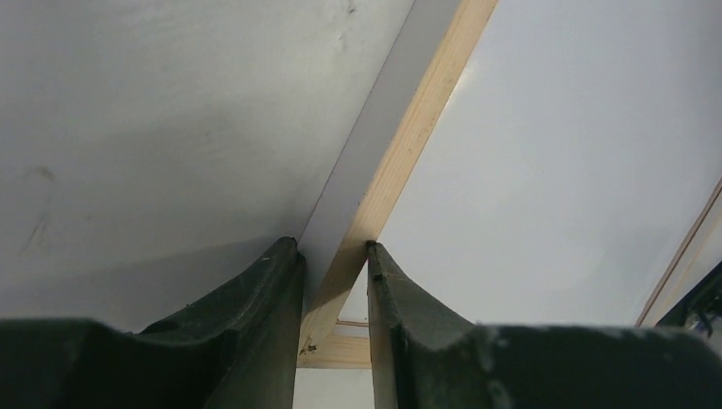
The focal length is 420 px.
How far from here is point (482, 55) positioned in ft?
0.562

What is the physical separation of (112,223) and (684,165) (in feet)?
1.378

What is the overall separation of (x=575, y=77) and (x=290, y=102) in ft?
0.529

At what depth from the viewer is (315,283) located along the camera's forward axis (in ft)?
0.510

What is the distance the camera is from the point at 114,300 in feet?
0.395

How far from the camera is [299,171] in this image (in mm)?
140

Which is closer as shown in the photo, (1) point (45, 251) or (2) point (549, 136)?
(1) point (45, 251)

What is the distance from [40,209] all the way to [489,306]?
8.96 inches

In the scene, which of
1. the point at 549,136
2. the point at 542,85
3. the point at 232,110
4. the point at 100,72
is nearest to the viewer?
the point at 100,72

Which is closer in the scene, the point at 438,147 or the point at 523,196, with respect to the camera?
the point at 438,147

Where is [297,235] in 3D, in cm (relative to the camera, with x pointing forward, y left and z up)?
(15.0, 2.3, -1.1)

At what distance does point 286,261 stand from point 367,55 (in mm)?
72

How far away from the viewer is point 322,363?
0.599ft

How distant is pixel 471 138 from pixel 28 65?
15.6 cm

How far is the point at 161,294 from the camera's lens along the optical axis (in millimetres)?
128

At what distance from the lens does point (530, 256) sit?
0.263 m

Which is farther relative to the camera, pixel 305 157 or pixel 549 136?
pixel 549 136

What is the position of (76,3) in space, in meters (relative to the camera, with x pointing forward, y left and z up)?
(0.089, 0.063, 0.045)

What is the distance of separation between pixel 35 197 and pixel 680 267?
585 mm

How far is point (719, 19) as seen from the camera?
0.286 meters

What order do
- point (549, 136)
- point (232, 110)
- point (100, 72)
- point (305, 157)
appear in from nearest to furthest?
point (100, 72) < point (232, 110) < point (305, 157) < point (549, 136)

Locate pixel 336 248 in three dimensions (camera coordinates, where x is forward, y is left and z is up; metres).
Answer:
(0.152, 0.009, -0.016)

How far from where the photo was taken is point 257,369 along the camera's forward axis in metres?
0.076
